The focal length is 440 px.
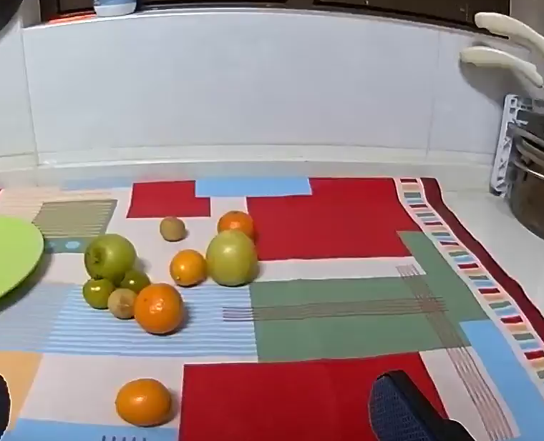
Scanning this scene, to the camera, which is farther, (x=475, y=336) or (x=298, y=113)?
(x=298, y=113)

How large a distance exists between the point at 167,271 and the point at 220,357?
13.3 cm

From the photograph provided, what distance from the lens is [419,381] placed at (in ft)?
1.023

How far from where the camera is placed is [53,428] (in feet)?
0.796

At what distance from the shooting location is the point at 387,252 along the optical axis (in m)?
0.488

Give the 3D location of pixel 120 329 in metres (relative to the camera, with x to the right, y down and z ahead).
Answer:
(-0.124, 0.091, 0.344)

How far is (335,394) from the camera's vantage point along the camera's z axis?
0.299 m

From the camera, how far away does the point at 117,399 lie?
253 millimetres

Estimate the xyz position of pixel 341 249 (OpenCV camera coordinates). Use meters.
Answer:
(0.077, 0.032, 0.488)

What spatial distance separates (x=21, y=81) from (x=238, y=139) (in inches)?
12.72

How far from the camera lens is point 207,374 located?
30.8cm

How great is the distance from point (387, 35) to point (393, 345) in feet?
1.421

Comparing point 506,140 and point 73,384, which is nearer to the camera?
point 73,384

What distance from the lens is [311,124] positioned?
62.1 centimetres

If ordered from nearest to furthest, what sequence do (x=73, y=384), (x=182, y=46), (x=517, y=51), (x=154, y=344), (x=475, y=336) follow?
(x=73, y=384), (x=154, y=344), (x=475, y=336), (x=182, y=46), (x=517, y=51)

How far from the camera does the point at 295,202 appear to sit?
57.8 centimetres

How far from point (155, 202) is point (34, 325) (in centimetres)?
26.2

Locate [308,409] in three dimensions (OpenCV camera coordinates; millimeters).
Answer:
(29, 129, 285)

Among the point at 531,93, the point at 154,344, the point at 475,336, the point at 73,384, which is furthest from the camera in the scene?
the point at 531,93

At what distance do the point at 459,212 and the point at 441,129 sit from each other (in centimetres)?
13.8

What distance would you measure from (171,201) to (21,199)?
0.224 meters

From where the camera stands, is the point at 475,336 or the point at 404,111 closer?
the point at 475,336

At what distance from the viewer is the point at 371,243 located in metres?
0.503
